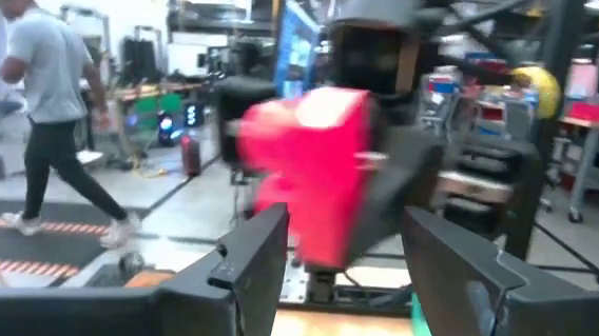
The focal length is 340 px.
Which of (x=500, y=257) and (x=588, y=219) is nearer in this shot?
(x=500, y=257)

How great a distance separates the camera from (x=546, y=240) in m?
2.881

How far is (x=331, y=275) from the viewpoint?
0.692 m

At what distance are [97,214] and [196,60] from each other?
10.472ft

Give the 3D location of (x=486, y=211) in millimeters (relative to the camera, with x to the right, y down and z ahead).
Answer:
(107, 25, 190)

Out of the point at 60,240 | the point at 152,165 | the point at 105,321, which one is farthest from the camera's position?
the point at 152,165

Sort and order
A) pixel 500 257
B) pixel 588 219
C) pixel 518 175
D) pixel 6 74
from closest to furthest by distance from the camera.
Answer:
pixel 500 257 → pixel 518 175 → pixel 6 74 → pixel 588 219

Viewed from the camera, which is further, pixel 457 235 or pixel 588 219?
pixel 588 219

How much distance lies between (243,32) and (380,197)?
18.642 ft

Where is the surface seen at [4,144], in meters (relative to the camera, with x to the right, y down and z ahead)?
(-3.886, -0.307, 4.634)

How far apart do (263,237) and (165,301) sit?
45 mm

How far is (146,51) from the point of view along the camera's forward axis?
512.2 centimetres

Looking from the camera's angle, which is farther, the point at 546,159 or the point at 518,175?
the point at 546,159

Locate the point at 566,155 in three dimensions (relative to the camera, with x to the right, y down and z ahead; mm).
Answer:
(2965, -141, 3628)

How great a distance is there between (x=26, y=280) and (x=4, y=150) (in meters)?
3.394

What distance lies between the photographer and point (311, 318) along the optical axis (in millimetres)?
663

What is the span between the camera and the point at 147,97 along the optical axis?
5.039 m

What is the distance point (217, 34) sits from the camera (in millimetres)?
5340

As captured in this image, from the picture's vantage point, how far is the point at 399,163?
0.161 m

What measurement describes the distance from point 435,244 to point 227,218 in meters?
3.049

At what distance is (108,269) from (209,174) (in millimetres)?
2924

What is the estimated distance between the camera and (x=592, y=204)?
3693 millimetres

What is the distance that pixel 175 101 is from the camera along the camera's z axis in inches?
209.69
